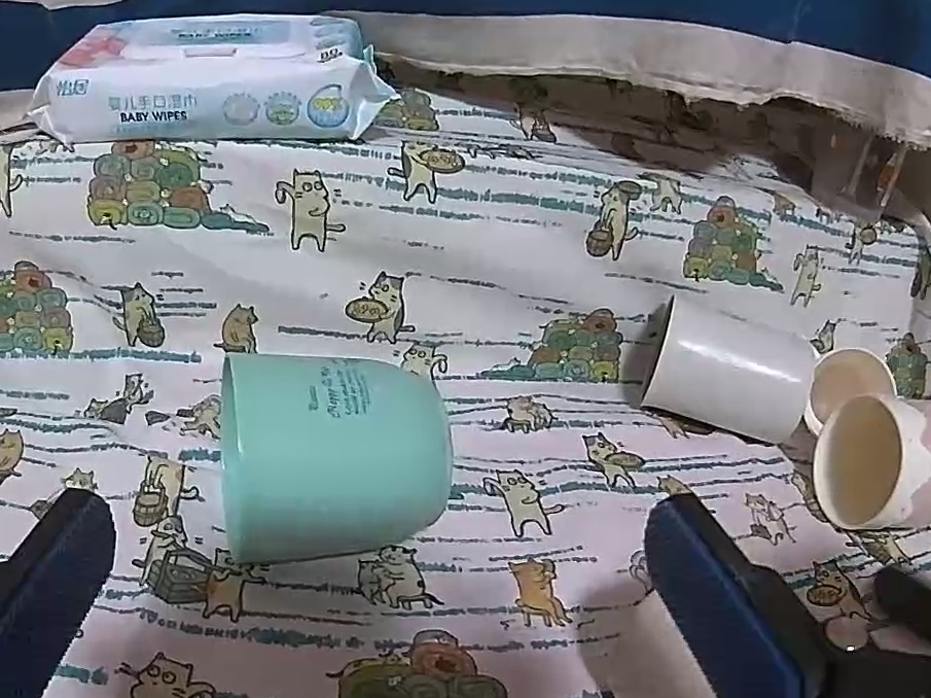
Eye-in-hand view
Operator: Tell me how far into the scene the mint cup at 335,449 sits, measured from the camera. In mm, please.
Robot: Roughly 236 millimeters.
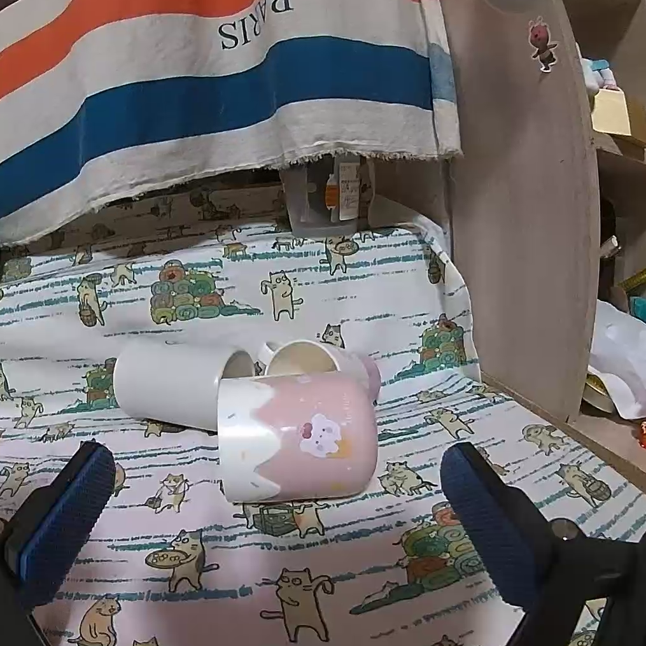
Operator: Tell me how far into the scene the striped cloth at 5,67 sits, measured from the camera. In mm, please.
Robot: Roughly 294 millimeters.
